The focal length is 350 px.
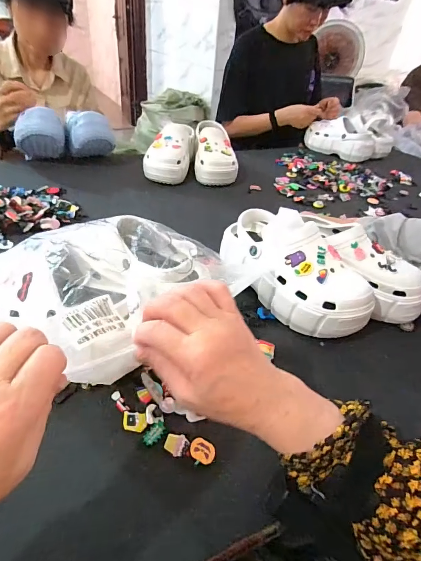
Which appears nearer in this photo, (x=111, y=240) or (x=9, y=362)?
(x=9, y=362)

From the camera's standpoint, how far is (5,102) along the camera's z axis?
85.8cm

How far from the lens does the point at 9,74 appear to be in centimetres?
104.8

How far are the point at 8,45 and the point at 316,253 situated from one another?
1.164m

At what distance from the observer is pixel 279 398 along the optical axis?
0.268 metres

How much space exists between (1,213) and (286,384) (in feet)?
2.050

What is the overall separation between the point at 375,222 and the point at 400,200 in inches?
19.64

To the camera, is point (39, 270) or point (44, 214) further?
point (44, 214)

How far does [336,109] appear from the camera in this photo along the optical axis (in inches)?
51.39

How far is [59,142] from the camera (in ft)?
2.964

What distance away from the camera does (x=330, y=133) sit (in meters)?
1.247

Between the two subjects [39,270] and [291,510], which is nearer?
[39,270]

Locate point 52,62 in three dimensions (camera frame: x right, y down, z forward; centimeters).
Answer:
(-50.7, -70.3, 111.5)

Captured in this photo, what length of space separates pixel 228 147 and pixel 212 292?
29.57 inches

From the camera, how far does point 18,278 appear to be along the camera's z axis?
399 millimetres

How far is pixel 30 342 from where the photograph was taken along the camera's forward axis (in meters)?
0.206

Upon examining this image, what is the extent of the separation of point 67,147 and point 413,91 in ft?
7.801

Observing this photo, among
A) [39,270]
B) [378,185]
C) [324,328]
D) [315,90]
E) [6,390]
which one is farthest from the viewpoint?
[315,90]

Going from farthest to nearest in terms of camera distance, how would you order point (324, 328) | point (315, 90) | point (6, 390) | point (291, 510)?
1. point (315, 90)
2. point (291, 510)
3. point (324, 328)
4. point (6, 390)

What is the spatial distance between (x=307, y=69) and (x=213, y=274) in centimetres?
131.1

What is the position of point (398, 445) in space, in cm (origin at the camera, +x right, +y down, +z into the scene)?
(13.6, 11.9, 25.1)

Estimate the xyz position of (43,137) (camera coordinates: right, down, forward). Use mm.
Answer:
(-423, -363, 880)

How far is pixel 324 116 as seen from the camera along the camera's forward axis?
1.345m
